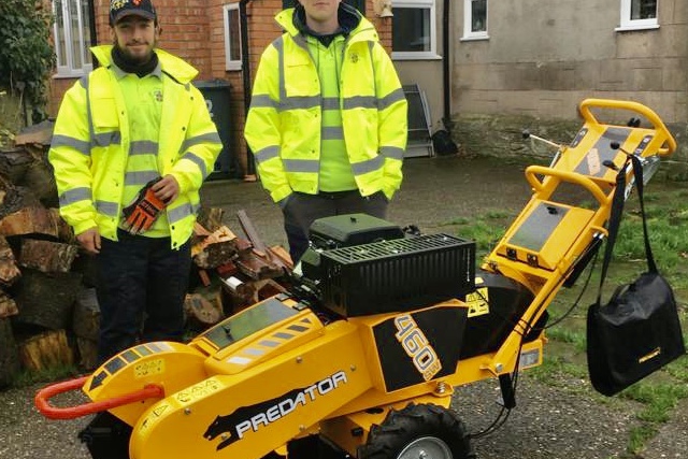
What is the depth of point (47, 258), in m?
4.969
